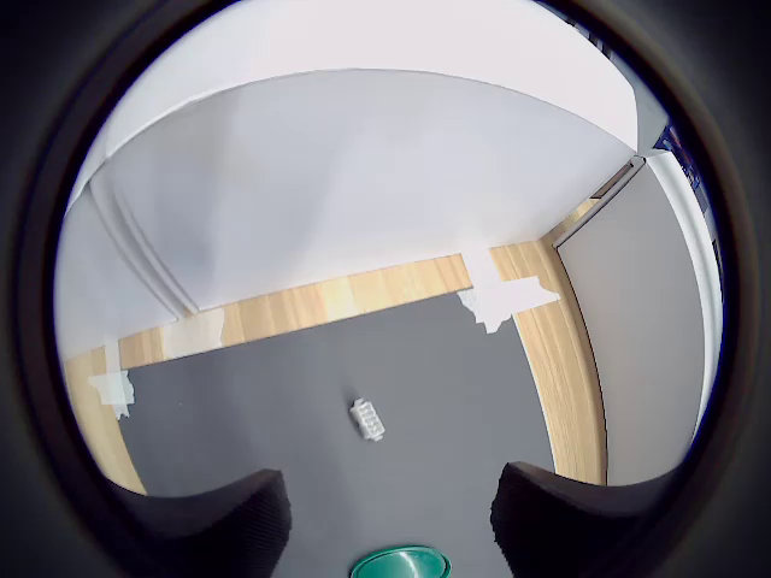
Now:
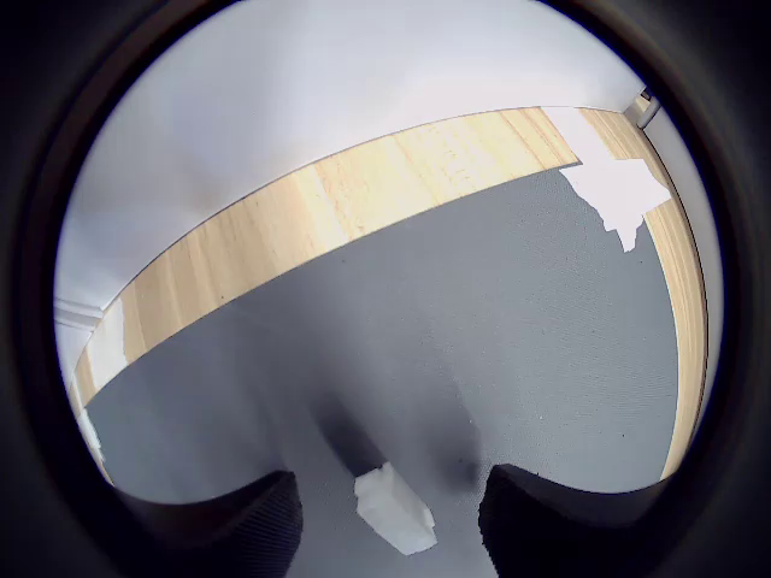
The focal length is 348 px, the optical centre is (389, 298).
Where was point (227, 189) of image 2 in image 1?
[311, 278]
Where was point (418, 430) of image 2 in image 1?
[377, 389]
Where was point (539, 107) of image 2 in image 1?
[459, 254]
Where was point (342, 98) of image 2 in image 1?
[370, 256]
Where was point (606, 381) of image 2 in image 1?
[467, 390]
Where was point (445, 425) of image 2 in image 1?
[387, 389]
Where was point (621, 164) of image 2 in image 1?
[508, 283]
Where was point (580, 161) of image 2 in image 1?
[472, 286]
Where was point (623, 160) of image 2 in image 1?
[512, 280]
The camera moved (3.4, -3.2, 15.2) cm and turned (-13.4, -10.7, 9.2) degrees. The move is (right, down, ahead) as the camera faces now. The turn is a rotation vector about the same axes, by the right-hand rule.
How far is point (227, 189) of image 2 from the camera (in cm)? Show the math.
Match in image 1: (311, 278)
Lens distortion: too large to triangulate
Estimated depth: about 8.9 cm
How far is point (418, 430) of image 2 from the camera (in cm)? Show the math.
Match in image 1: (377, 389)
Lens distortion: too large to triangulate
Estimated depth: about 9.0 cm
